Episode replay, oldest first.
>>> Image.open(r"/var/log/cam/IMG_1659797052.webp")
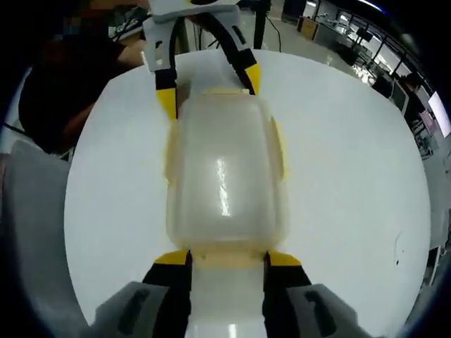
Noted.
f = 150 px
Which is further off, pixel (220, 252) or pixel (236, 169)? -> Pixel (236, 169)
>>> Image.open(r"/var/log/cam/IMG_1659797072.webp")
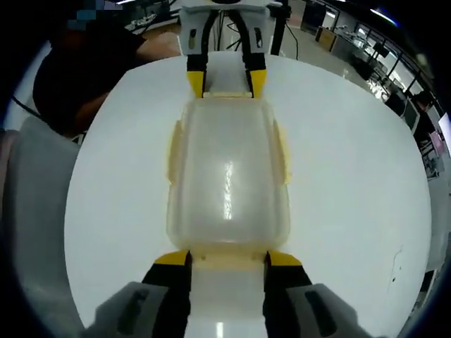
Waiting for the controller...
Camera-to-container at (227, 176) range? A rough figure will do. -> 13 cm
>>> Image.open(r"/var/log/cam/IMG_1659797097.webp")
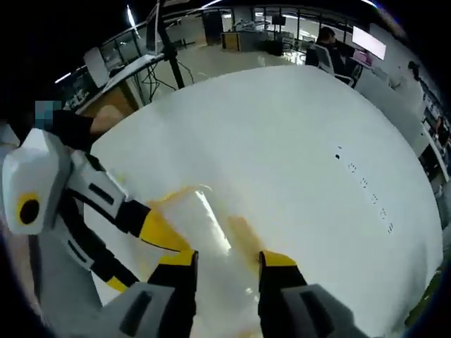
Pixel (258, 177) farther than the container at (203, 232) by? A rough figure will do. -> 4 cm
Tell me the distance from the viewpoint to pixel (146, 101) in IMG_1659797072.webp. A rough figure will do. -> 19 cm
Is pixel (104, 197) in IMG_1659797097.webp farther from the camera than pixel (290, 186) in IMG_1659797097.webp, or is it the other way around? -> Pixel (290, 186) in IMG_1659797097.webp
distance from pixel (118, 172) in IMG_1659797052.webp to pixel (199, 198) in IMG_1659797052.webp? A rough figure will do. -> 11 cm
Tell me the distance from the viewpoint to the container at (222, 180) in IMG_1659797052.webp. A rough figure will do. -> 13 cm
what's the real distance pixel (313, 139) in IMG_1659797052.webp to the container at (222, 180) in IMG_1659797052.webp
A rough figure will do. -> 13 cm
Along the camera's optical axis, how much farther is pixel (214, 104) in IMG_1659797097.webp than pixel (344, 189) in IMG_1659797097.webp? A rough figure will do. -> 15 cm
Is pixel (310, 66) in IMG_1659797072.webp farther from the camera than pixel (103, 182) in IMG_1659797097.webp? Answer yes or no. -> Yes
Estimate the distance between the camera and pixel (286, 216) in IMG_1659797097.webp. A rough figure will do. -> 20 cm
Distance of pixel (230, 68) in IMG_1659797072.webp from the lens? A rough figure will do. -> 21 cm
